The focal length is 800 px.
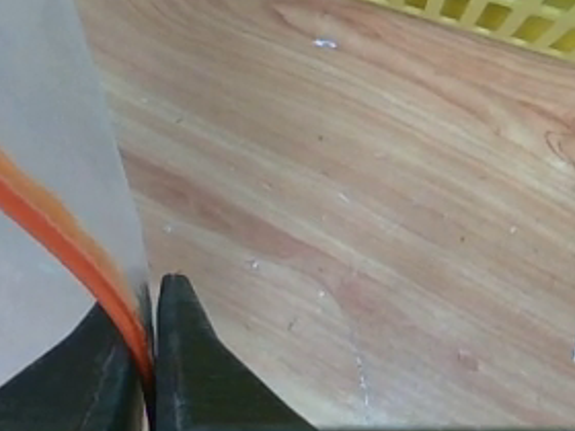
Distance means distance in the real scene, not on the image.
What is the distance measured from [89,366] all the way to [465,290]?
258 mm

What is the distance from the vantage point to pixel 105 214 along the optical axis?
33.3cm

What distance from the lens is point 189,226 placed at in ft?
1.101

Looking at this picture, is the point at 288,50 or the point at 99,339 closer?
the point at 99,339

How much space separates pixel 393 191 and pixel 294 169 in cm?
4.2

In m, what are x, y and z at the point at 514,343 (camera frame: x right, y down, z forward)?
(0.090, 0.051, 0.335)

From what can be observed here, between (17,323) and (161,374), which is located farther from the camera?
(17,323)

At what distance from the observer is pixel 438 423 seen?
0.331 metres

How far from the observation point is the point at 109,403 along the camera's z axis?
85 mm

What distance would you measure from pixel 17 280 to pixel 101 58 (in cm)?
10.3

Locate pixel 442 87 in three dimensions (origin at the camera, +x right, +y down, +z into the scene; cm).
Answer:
(6.4, -5.4, 34.2)

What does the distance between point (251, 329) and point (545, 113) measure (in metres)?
0.150

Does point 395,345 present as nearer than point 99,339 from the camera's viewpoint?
No

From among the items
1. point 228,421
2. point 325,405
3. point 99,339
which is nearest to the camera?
point 228,421

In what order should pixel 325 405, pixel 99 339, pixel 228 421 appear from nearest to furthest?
pixel 228 421
pixel 99 339
pixel 325 405

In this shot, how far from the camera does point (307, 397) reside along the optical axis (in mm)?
331

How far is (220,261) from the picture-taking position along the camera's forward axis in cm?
33.5

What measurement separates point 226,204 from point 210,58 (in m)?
0.064

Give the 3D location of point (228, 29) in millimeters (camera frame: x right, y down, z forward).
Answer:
(-26, -80, 343)

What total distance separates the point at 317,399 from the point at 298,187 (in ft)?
0.285

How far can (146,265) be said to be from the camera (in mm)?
333

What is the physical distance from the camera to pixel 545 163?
1.118ft

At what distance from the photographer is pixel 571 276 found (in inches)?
13.28
